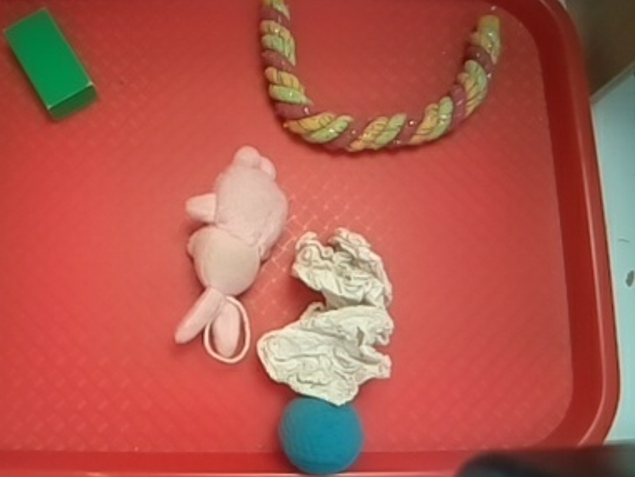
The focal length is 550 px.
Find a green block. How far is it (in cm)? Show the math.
Location: (50, 64)
Endpoints: (27, 78), (74, 49)
Apparent span = sqrt((74 - 27)^2 + (78 - 49)^2) = 55 px
True span: about 3.0 cm
Depth = focal length * true span / apparent span = 550 * 3.0 / 55 = 30.0 cm
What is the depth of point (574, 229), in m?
0.293
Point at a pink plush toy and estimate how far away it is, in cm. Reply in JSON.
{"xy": [232, 237], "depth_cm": 26.7}
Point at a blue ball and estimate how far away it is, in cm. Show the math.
Location: (320, 437)
Endpoints: (278, 430), (362, 445)
Apparent span = sqrt((362 - 278)^2 + (445 - 430)^2) = 85 px
True span: about 4.0 cm
Depth = focal length * true span / apparent span = 550 * 4.0 / 85 = 25.9 cm
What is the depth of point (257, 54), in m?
0.309
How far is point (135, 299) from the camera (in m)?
0.291
